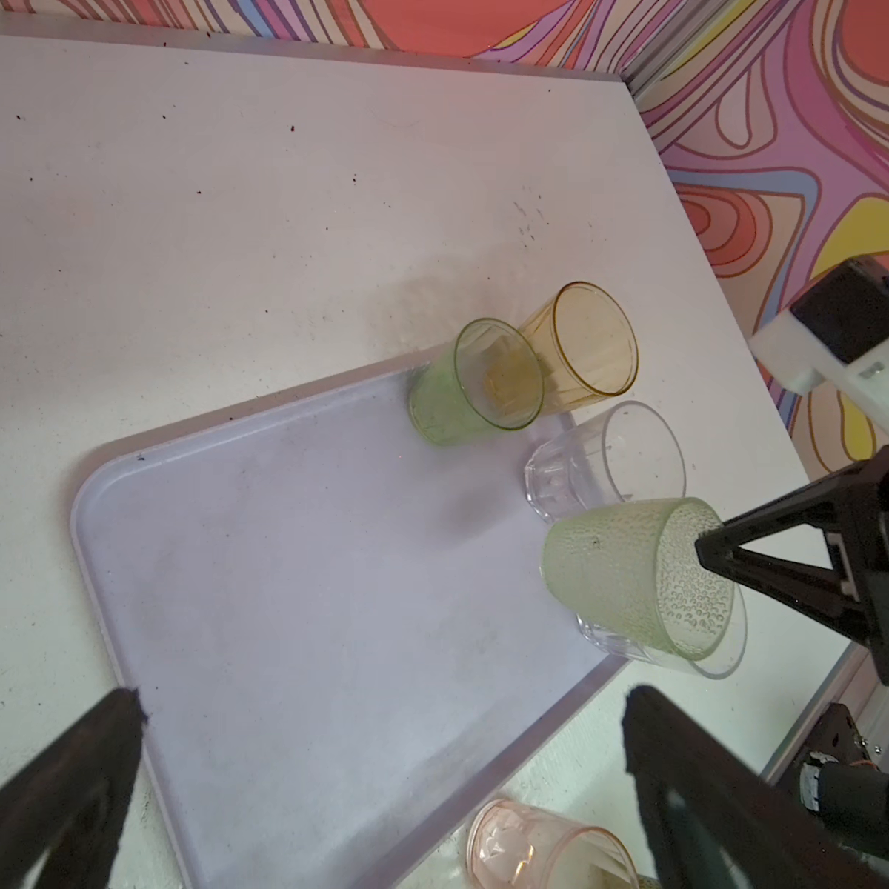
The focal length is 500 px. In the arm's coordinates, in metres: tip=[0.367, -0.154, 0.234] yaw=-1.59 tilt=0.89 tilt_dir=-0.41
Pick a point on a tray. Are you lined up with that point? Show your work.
Tray: pixel (355, 658)
Going straight down, the gripper lands at: (210, 657)
Offset right in the picture ~ 0.090 m
Offset up in the picture ~ -0.003 m
Picture right, in the arm's axes = (cos(yaw), sin(yaw)) = (cos(-1.59), sin(-1.59)) = (-0.019, -1.000)
Picture up, in the arm's axes = (-sin(yaw), cos(yaw)) = (1.000, -0.019)
Move = offset right * picture right + offset up * picture up = 0.090 * (-0.019, -1.000) + (-0.003) * (1.000, -0.019) = (-0.005, -0.090) m
Goal = tip + move = (0.367, -0.154) + (-0.005, -0.090) = (0.362, -0.244) m
Length of the move = sqrt((-0.005)**2 + (-0.090)**2) = 0.090 m
Lined up (within 0.02 m)? 0.090 >= 0.02, so no
